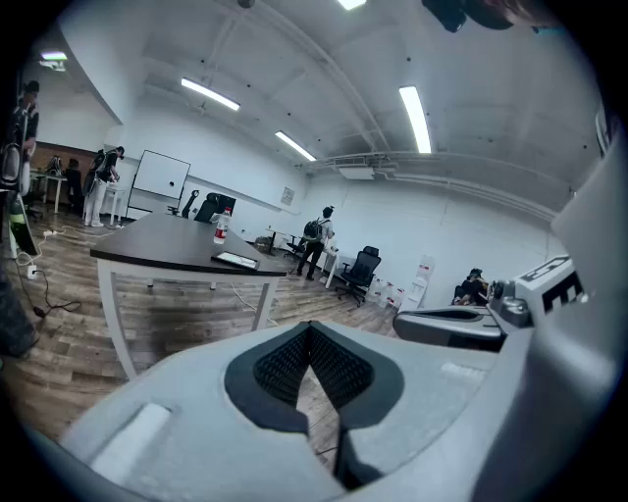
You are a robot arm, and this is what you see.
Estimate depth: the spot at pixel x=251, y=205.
~4279 millimetres
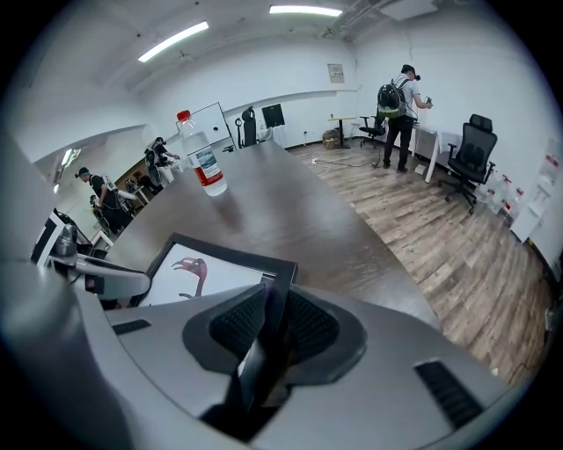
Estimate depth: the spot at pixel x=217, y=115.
~2488 millimetres
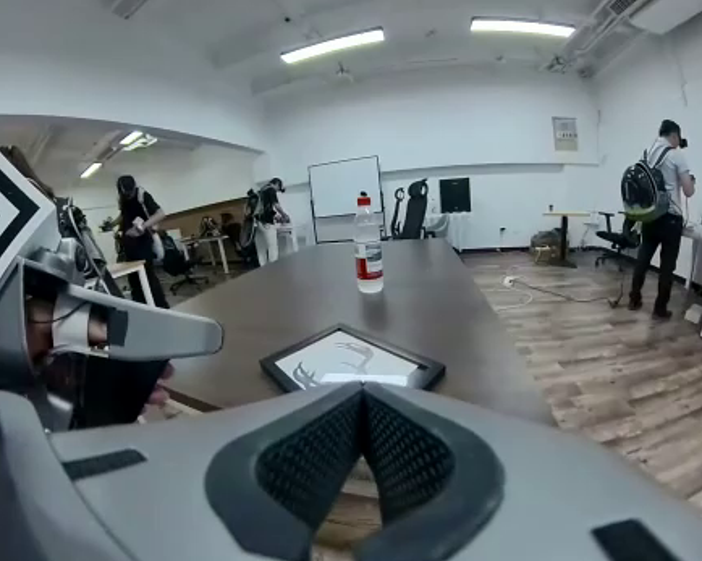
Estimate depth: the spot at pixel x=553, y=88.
~2483 millimetres
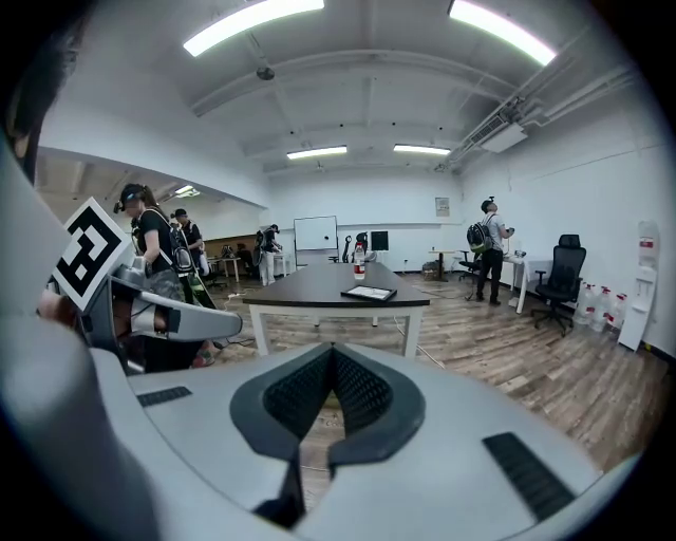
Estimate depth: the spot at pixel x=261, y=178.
~3870 millimetres
